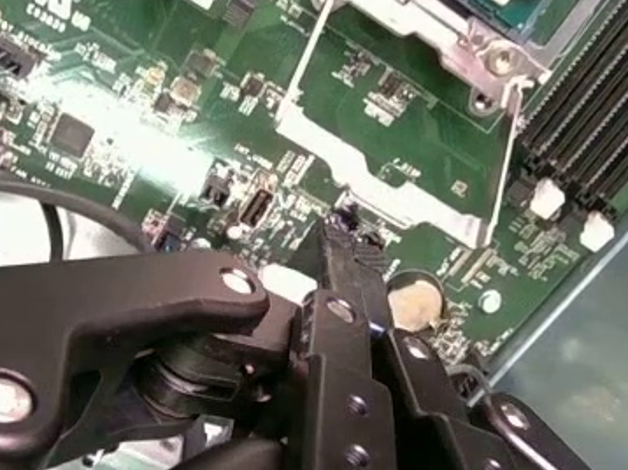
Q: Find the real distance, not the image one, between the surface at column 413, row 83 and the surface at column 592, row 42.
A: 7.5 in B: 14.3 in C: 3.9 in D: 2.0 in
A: D
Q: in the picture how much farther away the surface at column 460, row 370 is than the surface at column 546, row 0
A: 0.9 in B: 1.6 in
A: B
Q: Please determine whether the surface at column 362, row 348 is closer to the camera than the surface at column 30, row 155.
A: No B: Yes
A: B
